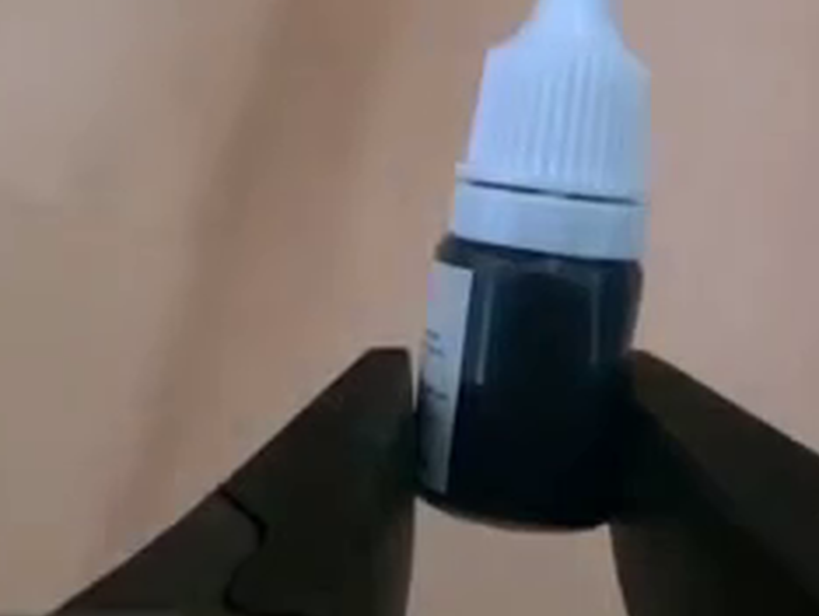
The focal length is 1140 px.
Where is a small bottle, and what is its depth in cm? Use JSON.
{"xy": [526, 414], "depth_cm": 9.4}
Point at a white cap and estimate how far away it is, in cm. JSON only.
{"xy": [551, 197], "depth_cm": 9.4}
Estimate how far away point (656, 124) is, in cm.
18.8
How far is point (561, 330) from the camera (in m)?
0.093
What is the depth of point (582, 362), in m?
0.094
